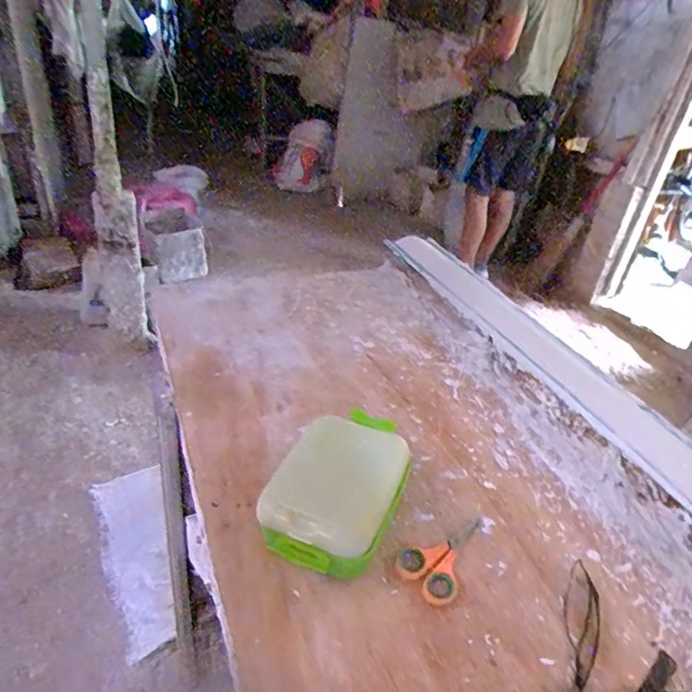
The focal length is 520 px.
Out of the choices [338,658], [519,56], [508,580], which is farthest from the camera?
[519,56]

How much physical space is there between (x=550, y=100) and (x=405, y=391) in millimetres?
2321

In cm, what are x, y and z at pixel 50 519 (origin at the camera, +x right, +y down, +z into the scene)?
(-81.5, 48.0, 142.7)

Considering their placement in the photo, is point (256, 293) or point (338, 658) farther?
point (256, 293)

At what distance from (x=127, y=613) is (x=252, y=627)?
0.997 meters

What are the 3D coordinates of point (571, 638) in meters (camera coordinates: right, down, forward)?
(0.203, 0.263, 0.466)

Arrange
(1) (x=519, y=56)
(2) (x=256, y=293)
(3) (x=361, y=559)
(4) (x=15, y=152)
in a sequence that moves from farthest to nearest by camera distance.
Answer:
(1) (x=519, y=56) > (4) (x=15, y=152) > (2) (x=256, y=293) > (3) (x=361, y=559)

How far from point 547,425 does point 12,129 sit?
7.412 feet

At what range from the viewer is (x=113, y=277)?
6.423 ft

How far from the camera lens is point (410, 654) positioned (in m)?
0.431

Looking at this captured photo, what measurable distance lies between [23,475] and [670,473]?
168.0cm

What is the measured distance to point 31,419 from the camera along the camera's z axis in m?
1.741

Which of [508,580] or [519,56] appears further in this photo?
[519,56]

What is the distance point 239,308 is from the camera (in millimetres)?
835

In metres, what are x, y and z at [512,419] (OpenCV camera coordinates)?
(0.229, 0.101, 0.711)

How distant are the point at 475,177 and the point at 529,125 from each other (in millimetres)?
337

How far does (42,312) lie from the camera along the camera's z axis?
2254 millimetres

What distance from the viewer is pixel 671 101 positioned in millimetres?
2306

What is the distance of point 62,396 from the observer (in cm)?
182.8

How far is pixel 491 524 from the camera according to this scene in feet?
1.809

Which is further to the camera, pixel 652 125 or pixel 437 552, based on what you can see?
pixel 652 125

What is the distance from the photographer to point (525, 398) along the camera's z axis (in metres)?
0.746

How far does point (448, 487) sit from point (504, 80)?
240.3 cm
